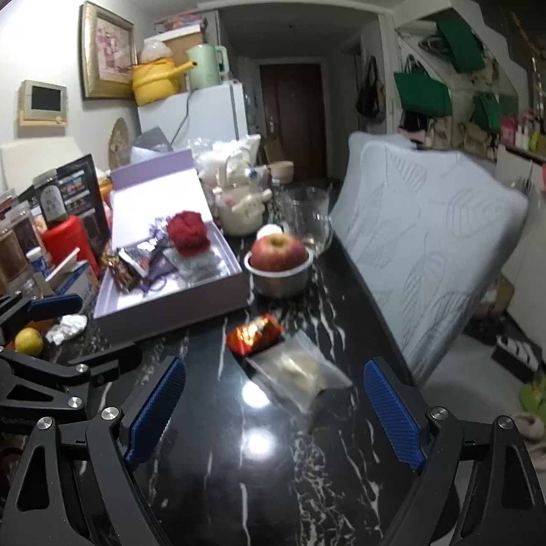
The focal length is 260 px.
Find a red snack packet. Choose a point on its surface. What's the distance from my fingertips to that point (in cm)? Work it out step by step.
Where the fingertips would meet: pixel (276, 357), depth ≈ 12.9 cm
Red snack packet: pixel (255, 335), depth ≈ 28.2 cm
Ahead = object depth − fingertip depth = 28.2 − 12.9 = 15.3 cm
Right of the fingertips ≈ -2.2 cm
Down from the fingertips ≈ 1.7 cm
Total distance = √(ahead² + right² + down²) = √(15.3² + (-2.2)² + 1.7²) = 15.6 cm
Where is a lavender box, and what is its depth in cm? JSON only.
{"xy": [179, 303], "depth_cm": 32.5}
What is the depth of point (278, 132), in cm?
335.9
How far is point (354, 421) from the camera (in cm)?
21.6
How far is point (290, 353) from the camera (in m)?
0.269
